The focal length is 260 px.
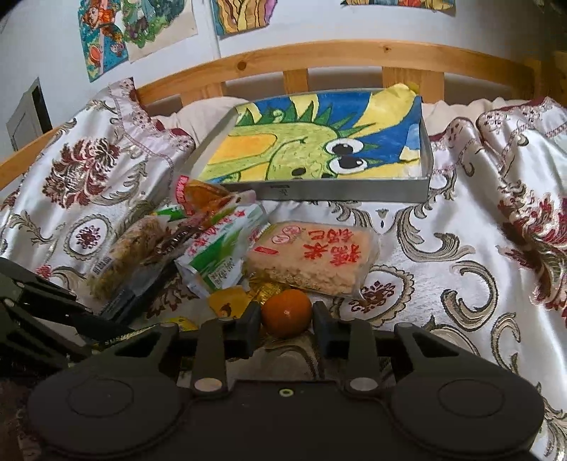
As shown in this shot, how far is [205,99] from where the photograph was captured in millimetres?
491

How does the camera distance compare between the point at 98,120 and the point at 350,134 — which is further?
the point at 98,120

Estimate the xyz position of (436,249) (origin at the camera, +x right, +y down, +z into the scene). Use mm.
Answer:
(129, 3, 205)

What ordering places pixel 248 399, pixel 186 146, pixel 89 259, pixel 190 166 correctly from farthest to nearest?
pixel 186 146, pixel 190 166, pixel 89 259, pixel 248 399

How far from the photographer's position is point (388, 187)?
248mm

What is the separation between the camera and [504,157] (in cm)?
21.3

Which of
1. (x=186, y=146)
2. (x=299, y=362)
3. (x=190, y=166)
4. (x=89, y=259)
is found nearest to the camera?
(x=299, y=362)

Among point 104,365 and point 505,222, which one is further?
point 505,222

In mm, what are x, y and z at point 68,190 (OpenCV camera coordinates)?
(-404, -102, 360)

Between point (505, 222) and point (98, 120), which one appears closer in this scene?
point (505, 222)

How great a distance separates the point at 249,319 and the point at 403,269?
0.14 meters

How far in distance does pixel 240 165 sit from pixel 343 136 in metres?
0.16

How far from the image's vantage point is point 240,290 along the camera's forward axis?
0.646ft

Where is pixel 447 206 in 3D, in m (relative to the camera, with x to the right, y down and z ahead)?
(0.164, -0.040, 0.235)

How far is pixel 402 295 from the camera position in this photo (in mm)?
160

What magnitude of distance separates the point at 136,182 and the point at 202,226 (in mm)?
214

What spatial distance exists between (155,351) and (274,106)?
48.7cm

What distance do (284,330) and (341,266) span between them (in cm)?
6.7

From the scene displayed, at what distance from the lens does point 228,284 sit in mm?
223

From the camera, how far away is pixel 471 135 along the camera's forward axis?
0.23m

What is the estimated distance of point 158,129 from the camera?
0.46m

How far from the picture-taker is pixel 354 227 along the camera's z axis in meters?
0.22

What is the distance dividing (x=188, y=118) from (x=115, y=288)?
38.5cm
